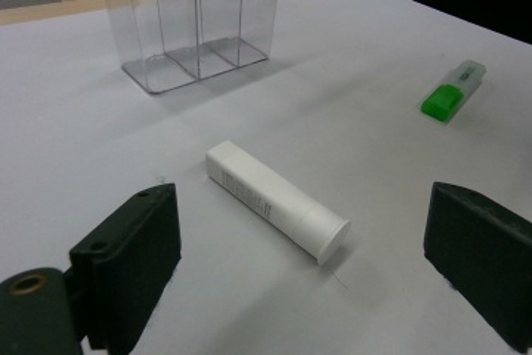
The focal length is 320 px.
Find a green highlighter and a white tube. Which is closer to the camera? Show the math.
Green highlighter: pixel (461, 82), depth ≈ 30.1 cm
White tube: pixel (314, 225), depth ≈ 15.6 cm
Comparison: 15.6 < 30.1
Closer: white tube
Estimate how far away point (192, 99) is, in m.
0.25
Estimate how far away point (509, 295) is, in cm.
6.2
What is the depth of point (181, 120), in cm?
23.2
